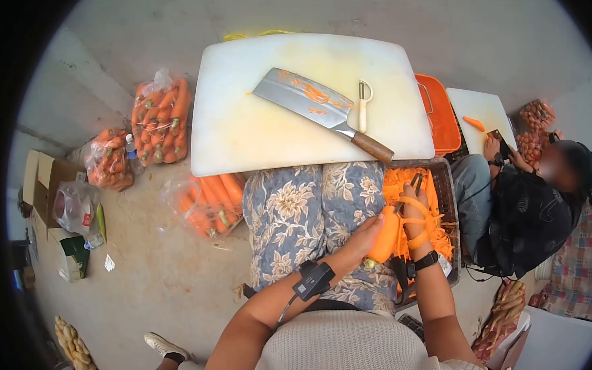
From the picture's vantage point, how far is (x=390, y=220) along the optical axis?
358 mm

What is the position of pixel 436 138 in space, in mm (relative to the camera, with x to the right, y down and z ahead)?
(537, -196, 643)

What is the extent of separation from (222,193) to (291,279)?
39.9cm

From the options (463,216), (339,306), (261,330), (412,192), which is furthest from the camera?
(463,216)

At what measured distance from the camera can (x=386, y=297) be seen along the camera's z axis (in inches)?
14.23

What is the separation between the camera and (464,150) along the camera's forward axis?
2.335ft

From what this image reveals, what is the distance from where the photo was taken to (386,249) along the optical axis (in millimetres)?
344

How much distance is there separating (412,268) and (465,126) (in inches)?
27.50

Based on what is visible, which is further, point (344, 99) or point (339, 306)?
point (344, 99)

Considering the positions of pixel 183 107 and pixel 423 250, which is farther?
pixel 183 107

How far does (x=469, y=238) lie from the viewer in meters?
0.59

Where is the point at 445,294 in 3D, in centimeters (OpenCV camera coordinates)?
(27.8, 20.5, 26.7)

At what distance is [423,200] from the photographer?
1.196 ft

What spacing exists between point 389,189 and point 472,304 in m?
1.19

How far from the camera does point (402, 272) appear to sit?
33.7cm

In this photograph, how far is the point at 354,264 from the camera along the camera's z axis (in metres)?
0.34

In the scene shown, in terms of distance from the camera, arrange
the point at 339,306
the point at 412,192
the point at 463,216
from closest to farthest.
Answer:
the point at 339,306 < the point at 412,192 < the point at 463,216

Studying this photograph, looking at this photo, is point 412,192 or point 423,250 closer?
point 423,250

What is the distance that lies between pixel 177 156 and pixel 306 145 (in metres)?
0.63

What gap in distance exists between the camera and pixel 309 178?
43.9 centimetres

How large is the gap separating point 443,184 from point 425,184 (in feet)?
0.25

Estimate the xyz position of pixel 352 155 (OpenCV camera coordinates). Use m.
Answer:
(0.115, -0.062, 0.407)

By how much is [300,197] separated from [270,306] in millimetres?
223
